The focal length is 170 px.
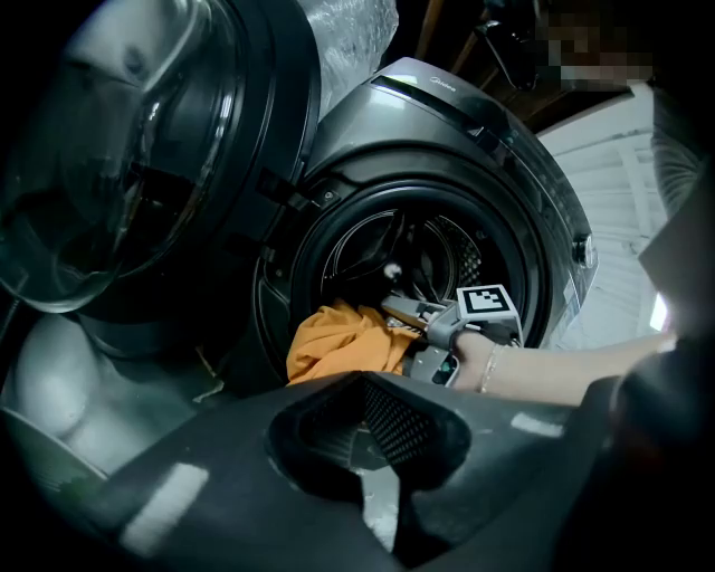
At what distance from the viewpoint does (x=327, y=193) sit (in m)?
0.209

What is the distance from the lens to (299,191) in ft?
0.618

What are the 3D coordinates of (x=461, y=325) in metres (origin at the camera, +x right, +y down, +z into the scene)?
(0.115, 0.041, 0.169)

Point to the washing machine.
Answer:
[447, 123]

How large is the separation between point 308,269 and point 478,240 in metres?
0.271

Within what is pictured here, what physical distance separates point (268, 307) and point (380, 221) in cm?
52.5

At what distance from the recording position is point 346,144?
0.595 feet

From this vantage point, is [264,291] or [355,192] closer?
[355,192]

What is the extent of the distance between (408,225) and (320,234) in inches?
19.17

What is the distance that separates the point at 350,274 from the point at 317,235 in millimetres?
445

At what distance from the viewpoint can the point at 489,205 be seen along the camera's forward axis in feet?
0.598

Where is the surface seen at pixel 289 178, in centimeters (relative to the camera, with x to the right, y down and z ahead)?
(-7.6, -12.2, 15.9)

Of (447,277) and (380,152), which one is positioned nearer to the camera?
(380,152)

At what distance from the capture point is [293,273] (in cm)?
24.5

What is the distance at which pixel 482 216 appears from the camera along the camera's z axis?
7.43 inches

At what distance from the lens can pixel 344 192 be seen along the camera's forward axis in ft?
0.685

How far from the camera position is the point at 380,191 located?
201 millimetres

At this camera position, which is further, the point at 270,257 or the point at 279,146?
the point at 270,257
